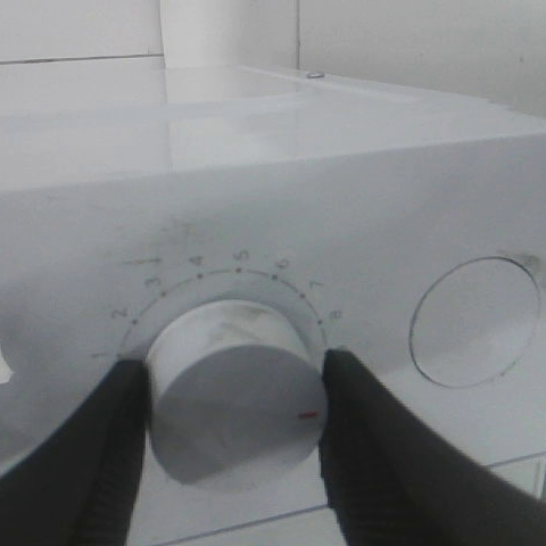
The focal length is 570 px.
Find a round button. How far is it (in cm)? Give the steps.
Location: (474, 322)
Endpoints: (423, 374), (526, 271)
Span in pixels = √((526 − 423)² + (374 − 271)²) = 146 px
Actual span ≈ 3.4 cm
Depth = focal length × actual span ÷ span in pixels = 570 × 3.4 ÷ 146 = 13.3 cm
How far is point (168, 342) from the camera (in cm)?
11.1
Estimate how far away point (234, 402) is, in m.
0.11
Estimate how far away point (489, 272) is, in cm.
13.1
